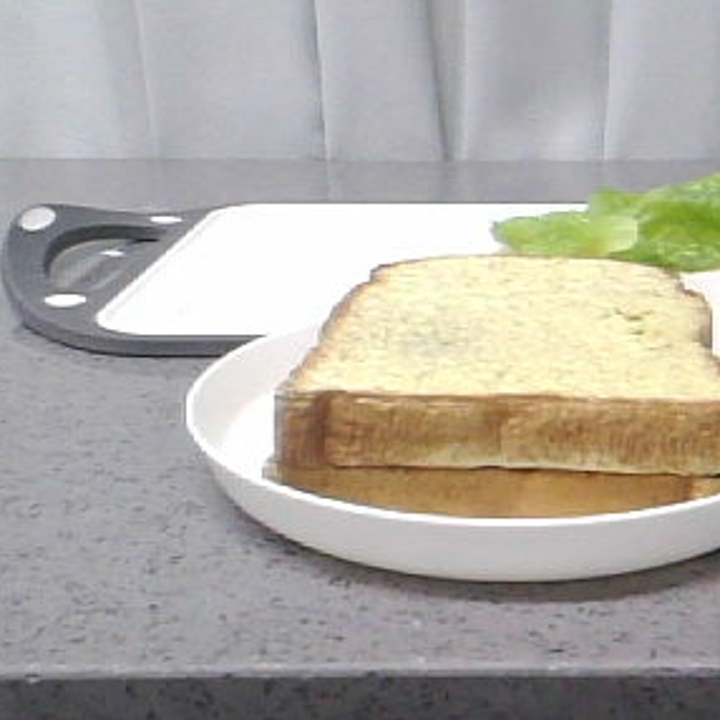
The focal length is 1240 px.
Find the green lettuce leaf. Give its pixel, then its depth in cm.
(683, 225), 54.5 cm
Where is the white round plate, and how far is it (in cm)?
(240, 399), 37.8 cm
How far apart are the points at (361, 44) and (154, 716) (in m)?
0.646
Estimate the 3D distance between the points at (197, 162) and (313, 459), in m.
0.615
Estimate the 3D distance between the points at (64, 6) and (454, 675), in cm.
73.4
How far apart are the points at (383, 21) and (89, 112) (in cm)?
21.7
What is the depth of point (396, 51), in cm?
81.2
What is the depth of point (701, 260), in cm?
53.8
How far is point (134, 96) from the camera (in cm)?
83.3
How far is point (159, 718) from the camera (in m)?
0.262
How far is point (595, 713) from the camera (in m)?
0.263
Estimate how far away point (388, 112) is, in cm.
83.0
